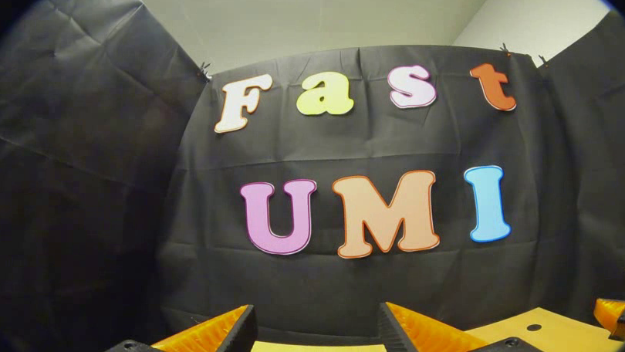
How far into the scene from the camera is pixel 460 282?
615 millimetres

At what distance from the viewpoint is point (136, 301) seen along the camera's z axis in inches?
25.00

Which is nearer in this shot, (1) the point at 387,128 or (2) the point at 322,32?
(1) the point at 387,128

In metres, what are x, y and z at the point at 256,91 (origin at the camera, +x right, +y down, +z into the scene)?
(-0.261, -0.449, 1.060)

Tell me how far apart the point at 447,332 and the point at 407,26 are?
105.83 inches

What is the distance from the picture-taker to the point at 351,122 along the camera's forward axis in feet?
2.842

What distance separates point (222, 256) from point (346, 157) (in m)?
0.623

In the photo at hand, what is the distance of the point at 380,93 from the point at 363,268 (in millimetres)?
723

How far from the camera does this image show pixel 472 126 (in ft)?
2.405

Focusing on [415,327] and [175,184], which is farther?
[175,184]

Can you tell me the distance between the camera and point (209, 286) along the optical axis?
32.06 inches

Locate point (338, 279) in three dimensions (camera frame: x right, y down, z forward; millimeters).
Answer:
(83, 379, 726)

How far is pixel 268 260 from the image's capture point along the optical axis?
79.7 cm

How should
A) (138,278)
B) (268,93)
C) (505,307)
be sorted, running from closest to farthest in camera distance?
(505,307) → (138,278) → (268,93)

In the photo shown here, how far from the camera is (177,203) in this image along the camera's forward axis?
950 mm

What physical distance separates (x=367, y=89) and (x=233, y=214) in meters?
0.757

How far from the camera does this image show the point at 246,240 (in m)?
0.844

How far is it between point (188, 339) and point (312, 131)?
0.865 metres

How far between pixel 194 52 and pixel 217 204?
8.140 feet

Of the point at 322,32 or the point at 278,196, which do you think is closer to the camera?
the point at 278,196

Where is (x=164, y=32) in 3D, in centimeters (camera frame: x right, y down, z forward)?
(-60.9, -68.4, 69.6)

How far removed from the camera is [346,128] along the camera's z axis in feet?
2.835

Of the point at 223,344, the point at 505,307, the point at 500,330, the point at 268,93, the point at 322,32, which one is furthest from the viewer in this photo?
the point at 322,32
